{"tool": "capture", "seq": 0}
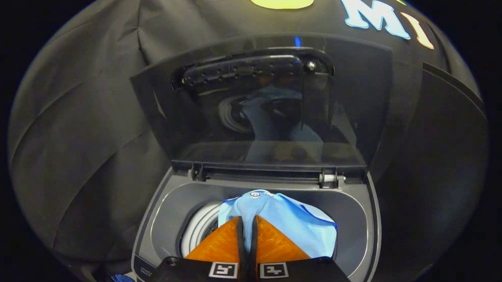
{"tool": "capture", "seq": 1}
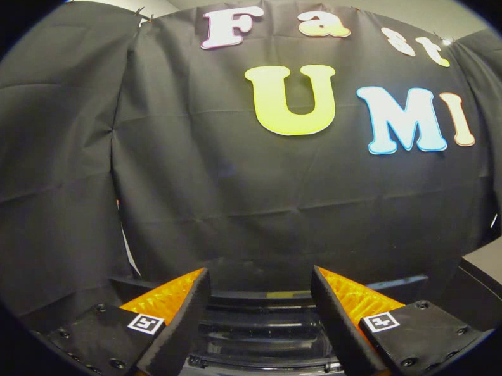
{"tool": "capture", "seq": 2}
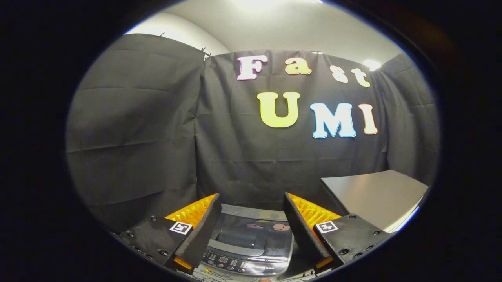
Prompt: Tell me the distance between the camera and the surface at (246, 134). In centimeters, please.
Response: The depth is 94.2 centimeters.

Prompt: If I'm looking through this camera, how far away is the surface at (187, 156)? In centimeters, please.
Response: Roughly 80.8 centimeters.

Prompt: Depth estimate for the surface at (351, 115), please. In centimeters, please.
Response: That's 77.5 centimeters.

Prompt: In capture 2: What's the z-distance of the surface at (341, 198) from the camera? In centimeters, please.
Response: Roughly 21.7 centimeters.

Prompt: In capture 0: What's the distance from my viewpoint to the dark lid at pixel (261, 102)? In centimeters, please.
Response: The depth is 18.7 centimeters.

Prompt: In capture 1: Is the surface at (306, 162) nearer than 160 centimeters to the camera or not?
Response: yes

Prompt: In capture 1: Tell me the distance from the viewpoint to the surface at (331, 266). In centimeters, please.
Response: About 67.0 centimeters.

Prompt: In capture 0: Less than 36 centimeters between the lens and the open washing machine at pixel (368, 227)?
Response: yes

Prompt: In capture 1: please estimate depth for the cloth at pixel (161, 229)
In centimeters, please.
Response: Its depth is about 62.8 centimeters.

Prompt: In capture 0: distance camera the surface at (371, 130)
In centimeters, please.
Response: It's roughly 17.2 centimeters from the lens.

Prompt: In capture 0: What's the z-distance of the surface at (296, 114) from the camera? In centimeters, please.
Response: Close to 18.9 centimeters.

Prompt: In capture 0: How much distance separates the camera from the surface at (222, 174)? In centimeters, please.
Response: 26.8 centimeters or so.

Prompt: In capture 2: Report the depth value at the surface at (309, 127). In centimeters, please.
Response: 89.2 centimeters from the camera.

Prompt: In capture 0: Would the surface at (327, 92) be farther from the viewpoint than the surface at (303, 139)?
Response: no

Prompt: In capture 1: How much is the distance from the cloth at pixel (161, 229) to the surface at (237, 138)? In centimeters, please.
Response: Best guess: 42.7 centimeters.

